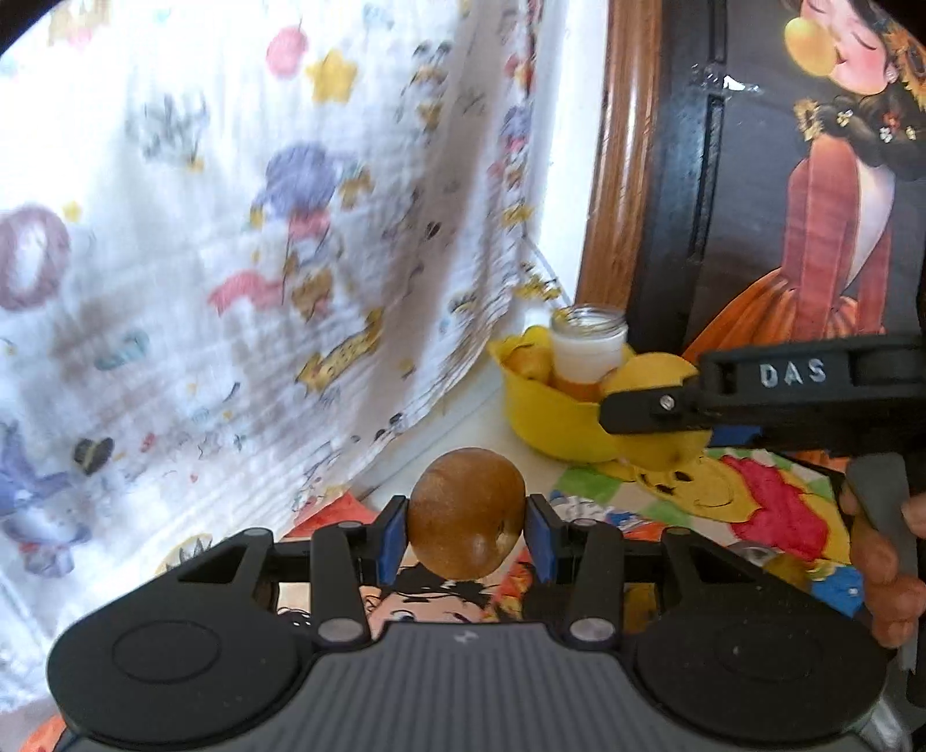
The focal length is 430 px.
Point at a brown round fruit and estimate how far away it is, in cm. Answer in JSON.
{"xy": [467, 500], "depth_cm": 13.2}
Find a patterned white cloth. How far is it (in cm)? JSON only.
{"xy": [261, 215], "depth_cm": 15.1}
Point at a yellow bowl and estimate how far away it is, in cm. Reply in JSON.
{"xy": [561, 427], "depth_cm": 41.9}
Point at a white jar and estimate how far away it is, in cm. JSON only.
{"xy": [590, 338], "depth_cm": 40.6}
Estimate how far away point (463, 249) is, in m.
0.354
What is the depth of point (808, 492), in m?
0.433
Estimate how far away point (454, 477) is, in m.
0.137
